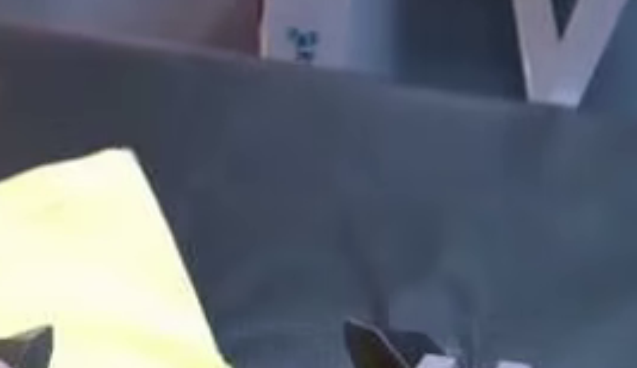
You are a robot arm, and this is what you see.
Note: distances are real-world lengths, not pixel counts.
What's the length of the vector from the point at (552, 173) to the point at (196, 32)?
Answer: 140.2 centimeters
The point at (394, 151) and the point at (196, 32): which one is nearer to the camera?
Answer: the point at (394, 151)
I'd like to know the distance between the point at (540, 223) and the point at (576, 180).
Answer: 2.8 centimeters
Compute the depth of the point at (566, 211) in camera coordinates.
Answer: 30.7 centimeters
